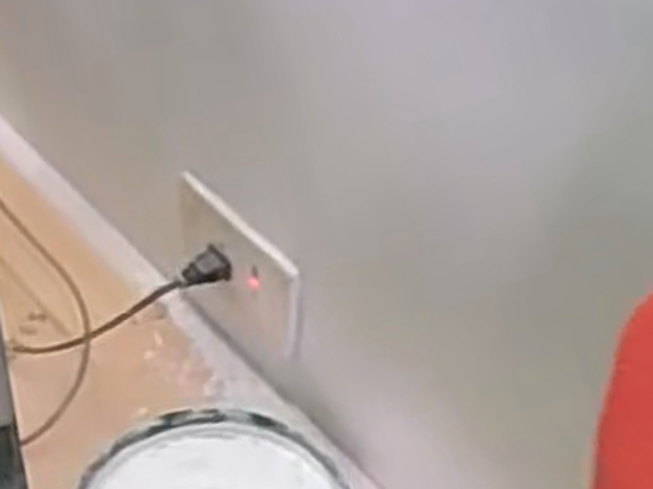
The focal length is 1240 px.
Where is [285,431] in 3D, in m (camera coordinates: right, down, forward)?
(-0.027, 0.122, 0.817)

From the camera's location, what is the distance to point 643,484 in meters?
0.358

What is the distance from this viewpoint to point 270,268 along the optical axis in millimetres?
783

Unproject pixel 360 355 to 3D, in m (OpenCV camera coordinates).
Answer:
(0.021, 0.068, 0.765)

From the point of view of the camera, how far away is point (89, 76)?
30.87 inches

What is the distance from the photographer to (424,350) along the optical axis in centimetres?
71.1

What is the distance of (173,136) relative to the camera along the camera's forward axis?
2.598 ft

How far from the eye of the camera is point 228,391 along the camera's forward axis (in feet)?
2.827

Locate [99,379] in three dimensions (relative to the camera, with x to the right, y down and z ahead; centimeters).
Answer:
(-15.5, 9.2, 84.9)

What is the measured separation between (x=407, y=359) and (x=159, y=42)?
0.239 meters

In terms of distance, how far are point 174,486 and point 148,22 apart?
0.289m

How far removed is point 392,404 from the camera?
0.755 metres

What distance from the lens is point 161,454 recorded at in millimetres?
796

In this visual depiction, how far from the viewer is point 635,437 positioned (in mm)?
364

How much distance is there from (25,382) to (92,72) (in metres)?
0.215
